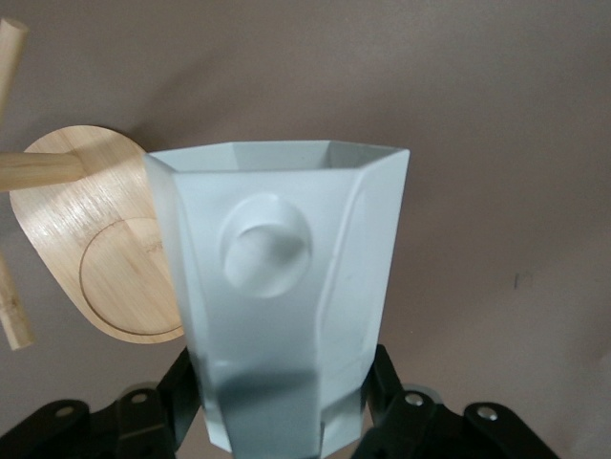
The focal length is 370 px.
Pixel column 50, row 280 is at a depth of 34.9cm.
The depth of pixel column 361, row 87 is 37.0cm.
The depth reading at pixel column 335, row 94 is 36.7cm.
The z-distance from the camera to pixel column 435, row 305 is 43.6cm.
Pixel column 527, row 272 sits 45.1cm from the camera.
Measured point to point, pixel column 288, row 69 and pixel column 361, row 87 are 7.5cm apart.
